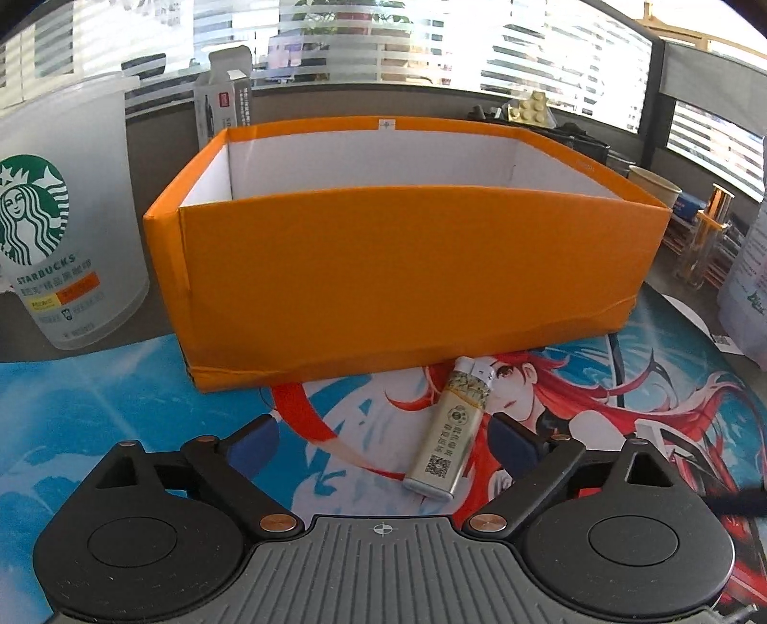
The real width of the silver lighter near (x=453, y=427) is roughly 2.2 cm.
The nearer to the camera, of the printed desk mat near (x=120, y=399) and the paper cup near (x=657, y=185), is the printed desk mat.
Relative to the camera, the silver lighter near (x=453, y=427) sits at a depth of 16.0 cm.
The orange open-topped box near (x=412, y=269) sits 14.9 cm from the camera.
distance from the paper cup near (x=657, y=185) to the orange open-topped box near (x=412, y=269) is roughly 36.4 cm
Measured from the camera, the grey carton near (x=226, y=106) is 27.0 cm away.
